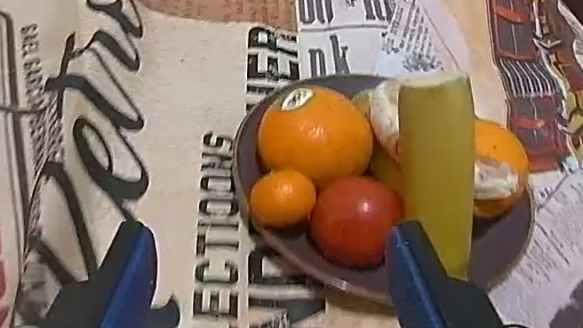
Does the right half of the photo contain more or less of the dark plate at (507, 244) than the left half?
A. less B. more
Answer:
B. more
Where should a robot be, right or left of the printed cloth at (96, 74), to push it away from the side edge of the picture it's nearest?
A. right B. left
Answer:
B. left
